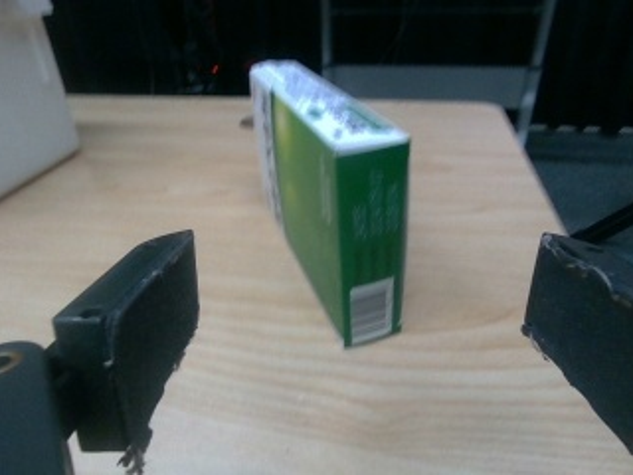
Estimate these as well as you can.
estimated 3D distance, the point at <364, 388> to the point at <74, 103>: 55 centimeters
estimated 3D distance, the point at <139, 185> to the point at <299, 365>: 22 centimeters
estimated 3D distance, the point at <143, 357> to the point at <283, 331>: 13 centimeters
